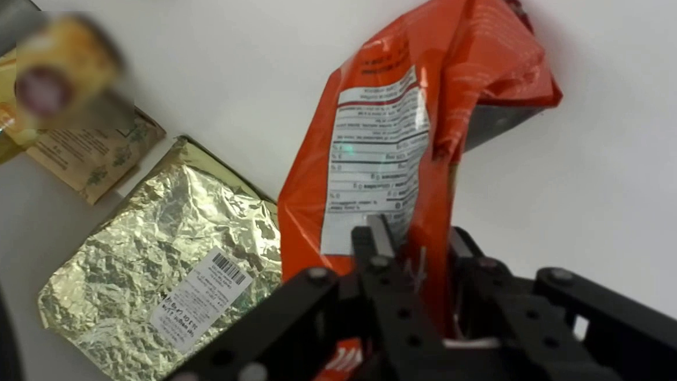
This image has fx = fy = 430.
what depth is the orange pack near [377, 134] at Roughly 0.172 meters
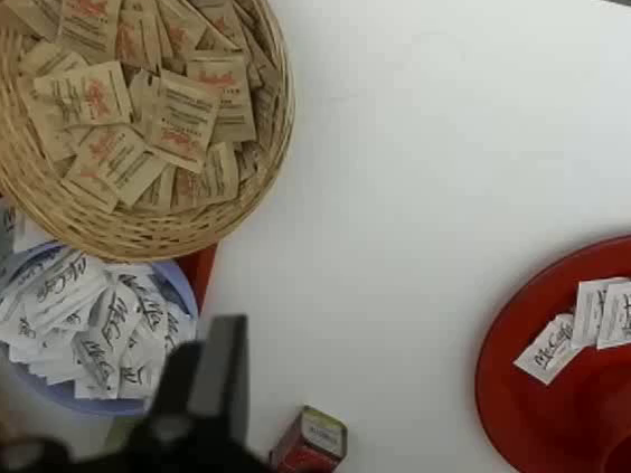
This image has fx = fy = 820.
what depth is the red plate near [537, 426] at Roughly 0.713 meters
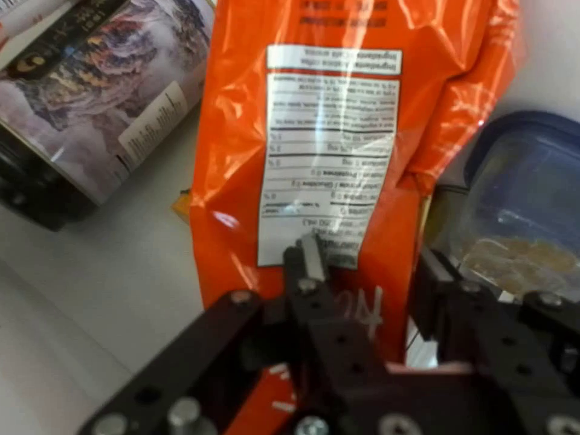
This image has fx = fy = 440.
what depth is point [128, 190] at Roughly 0.318 meters
